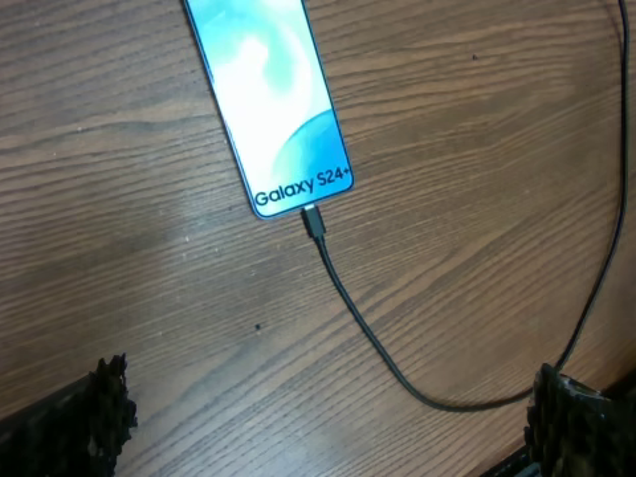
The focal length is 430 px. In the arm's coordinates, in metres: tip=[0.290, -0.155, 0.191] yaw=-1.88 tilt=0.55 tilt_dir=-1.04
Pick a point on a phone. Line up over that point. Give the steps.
Phone: at (253, 32)
Going straight down, the gripper lands at: (212, 273)
Error right in the image ≈ 0.023 m
Error up in the image ≈ 0.154 m
Image right, in the arm's axes = (cos(yaw), sin(yaw)) = (cos(-1.88), sin(-1.88)) = (-0.304, -0.953)
Image up, in the arm's axes = (-sin(yaw), cos(yaw)) = (0.953, -0.304)
Move = error right × image right + error up × image up = 0.023 × (-0.304, -0.953) + 0.154 × (0.953, -0.304) = (0.140, -0.069) m
Target = tip + move = (0.290, -0.155) + (0.140, -0.069) = (0.430, -0.224) m
Distance to move = √(0.140² + (-0.069)²) = 0.156 m
Lined up before the move (within 0.02 m)? 0.156 ≥ 0.02, so no
